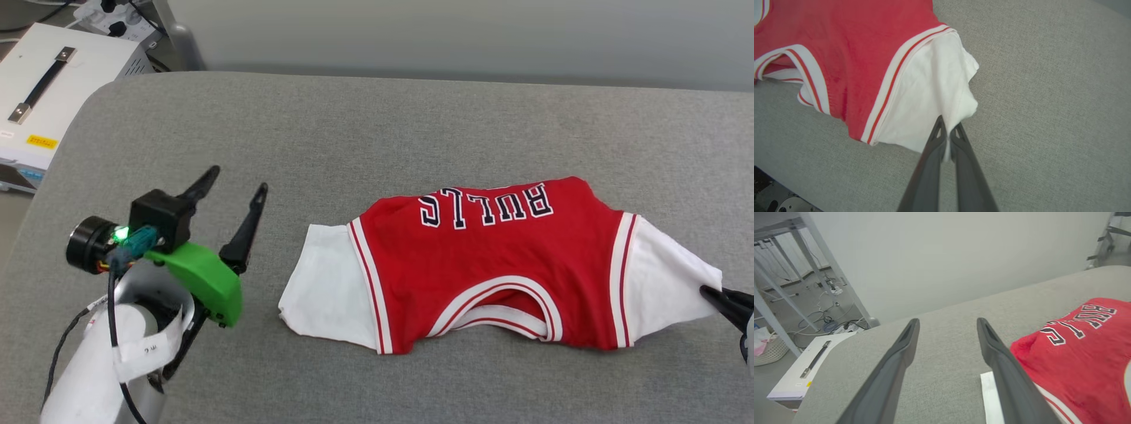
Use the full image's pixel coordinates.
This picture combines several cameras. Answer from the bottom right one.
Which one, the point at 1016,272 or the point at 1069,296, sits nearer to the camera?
the point at 1069,296

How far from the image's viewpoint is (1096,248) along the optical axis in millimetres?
684

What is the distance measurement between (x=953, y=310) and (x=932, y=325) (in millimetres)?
86

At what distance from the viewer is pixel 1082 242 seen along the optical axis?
2.130 ft

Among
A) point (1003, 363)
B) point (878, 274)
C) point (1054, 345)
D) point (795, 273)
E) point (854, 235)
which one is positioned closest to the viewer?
point (1003, 363)

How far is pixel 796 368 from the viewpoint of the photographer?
0.612m

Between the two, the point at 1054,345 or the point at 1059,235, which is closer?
the point at 1054,345

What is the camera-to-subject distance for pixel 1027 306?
0.376 metres

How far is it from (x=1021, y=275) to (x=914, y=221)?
0.550 meters

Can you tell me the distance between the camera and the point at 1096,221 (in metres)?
0.590

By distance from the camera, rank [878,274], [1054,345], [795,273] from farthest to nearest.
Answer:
[795,273], [878,274], [1054,345]

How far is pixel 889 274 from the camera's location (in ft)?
1.906

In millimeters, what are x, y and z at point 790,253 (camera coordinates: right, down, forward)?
(-2327, -930, 2083)

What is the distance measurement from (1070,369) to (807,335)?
1.542 m

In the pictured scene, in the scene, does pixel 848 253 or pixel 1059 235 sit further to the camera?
pixel 1059 235

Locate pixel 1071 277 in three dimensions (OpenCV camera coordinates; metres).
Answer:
(0.434, -0.119, 0.465)

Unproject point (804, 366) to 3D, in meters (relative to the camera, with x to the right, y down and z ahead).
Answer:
(-0.615, 0.238, 0.615)

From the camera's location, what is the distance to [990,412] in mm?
208

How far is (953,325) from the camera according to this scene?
1.201 ft

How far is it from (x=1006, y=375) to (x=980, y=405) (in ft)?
0.632

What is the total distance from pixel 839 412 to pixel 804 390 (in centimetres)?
46.3

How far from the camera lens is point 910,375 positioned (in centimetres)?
27.7

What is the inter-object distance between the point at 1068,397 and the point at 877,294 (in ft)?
2.172
